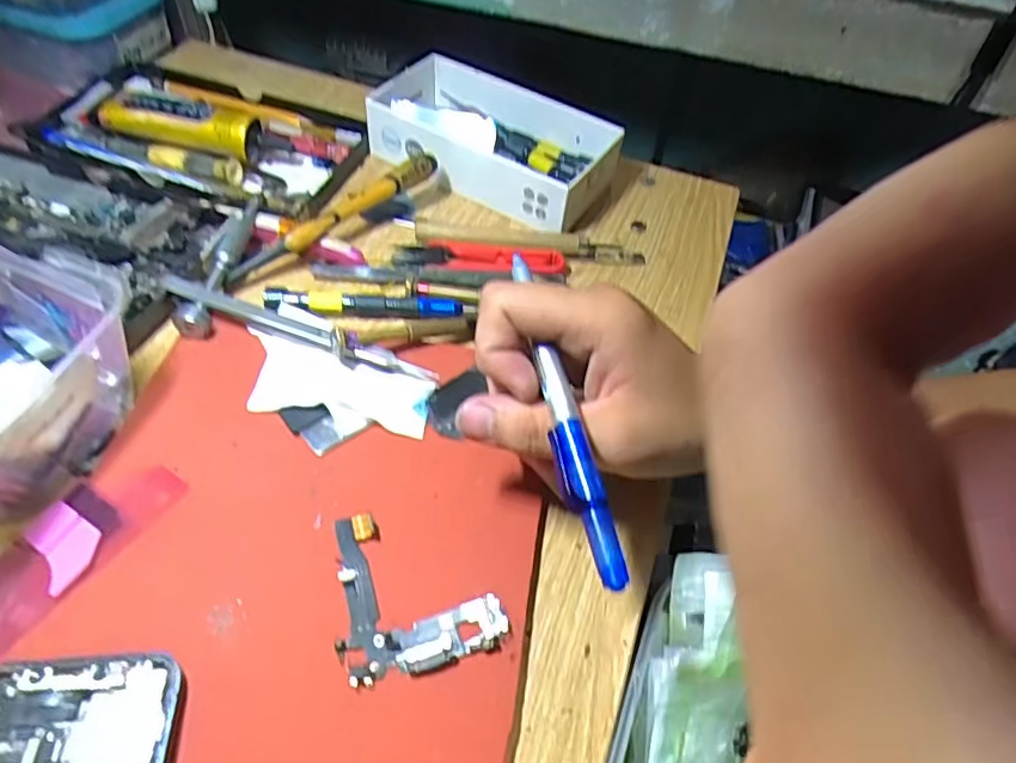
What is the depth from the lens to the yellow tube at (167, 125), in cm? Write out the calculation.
Opposite edges: (96, 108), (256, 143)
Real span across the line of sight ≈ 10.4 cm
Apparent span = √((256 - 96)² + (143 - 108)²) = 164 px
Focal length ≈ 670 px
Distance from the camera = focal length · real span / apparent span = 670 · 10.4 / 164 = 42.5 cm
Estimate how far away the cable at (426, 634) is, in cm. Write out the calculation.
Opposite edges: (335, 642), (502, 641)
Real span across the line of sight ≈ 6.8 cm
Apparent span = √((502 - 335)² + (642 - 641)²) = 167 px
Distance from the camera = focal length · real span / apparent span = 670 · 6.8 / 167 = 27.3 cm
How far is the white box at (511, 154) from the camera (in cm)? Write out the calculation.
Opposite edges: (369, 93), (606, 188)
Real span across the line of sight ≈ 16.8 cm
Apparent span = √((606 - 369)² + (188 - 93)²) = 255 px
Distance from the camera = focal length · real span / apparent span = 670 · 16.8 / 255 = 44.1 cm
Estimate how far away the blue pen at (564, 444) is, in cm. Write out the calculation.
Opposite edges: (513, 259), (623, 590)
Real span across the line of sight ≈ 13.5 cm
Apparent span = √((623 - 513)² + (590 - 259)²) = 349 px
Distance from the camera = focal length · real span / apparent span = 670 · 13.5 / 349 = 25.9 cm
